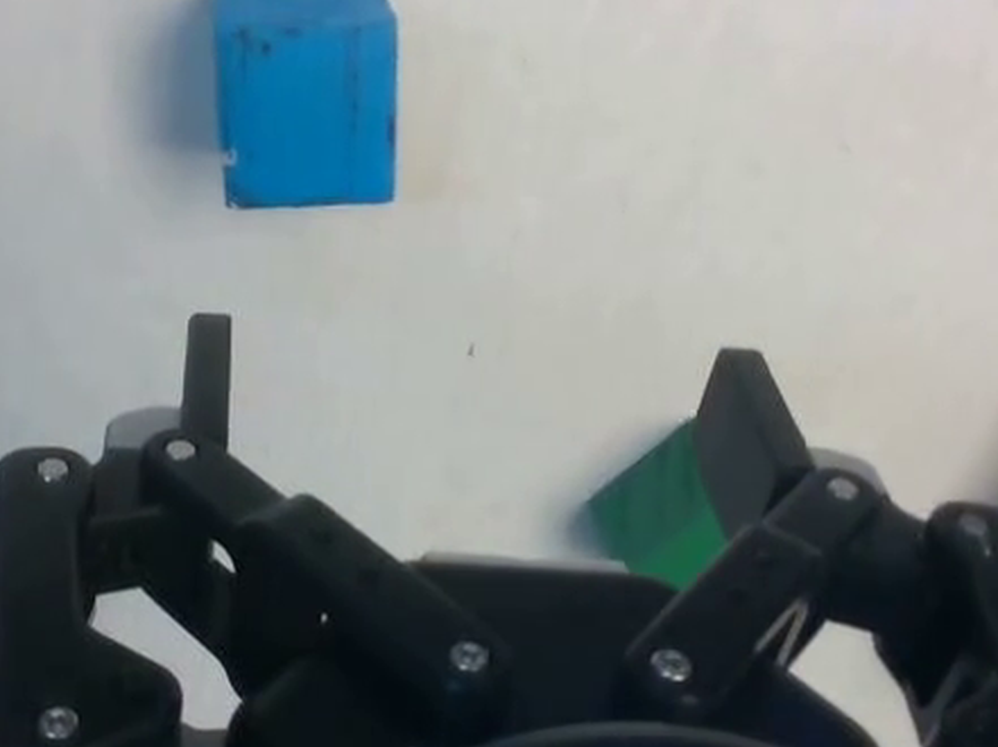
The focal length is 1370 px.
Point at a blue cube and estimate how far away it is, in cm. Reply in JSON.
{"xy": [299, 96], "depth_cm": 37.2}
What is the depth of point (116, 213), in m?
0.44
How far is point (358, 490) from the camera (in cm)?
50.8
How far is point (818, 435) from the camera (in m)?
0.51
